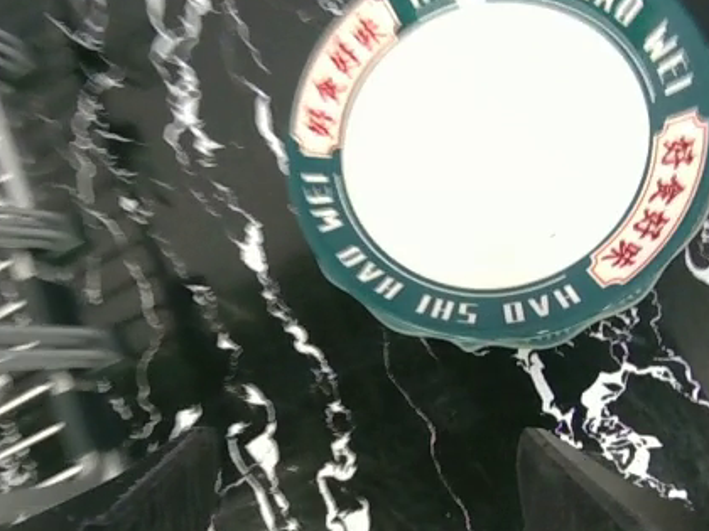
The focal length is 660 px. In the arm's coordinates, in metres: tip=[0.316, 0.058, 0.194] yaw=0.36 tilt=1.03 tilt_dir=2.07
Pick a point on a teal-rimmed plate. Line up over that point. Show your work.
Teal-rimmed plate: pixel (500, 140)
Going straight down, the gripper lands at: (459, 449)
Error right in the image ≈ 0.026 m
Error up in the image ≈ 0.149 m
Image right, in the arm's axes = (cos(yaw), sin(yaw)) = (cos(0.36), sin(0.36)) = (0.936, 0.352)
Image up, in the arm's axes = (-sin(yaw), cos(yaw)) = (-0.352, 0.936)
Move = error right · image right + error up · image up = 0.026 · (0.936, 0.352) + 0.149 · (-0.352, 0.936) = (-0.028, 0.149) m
Goal = tip + move = (0.316, 0.058) + (-0.028, 0.149) = (0.288, 0.207) m
Length of the move = √((-0.028)² + 0.149²) = 0.152 m
Lined up already (within 0.02 m)? 0.152 ≥ 0.02, so no
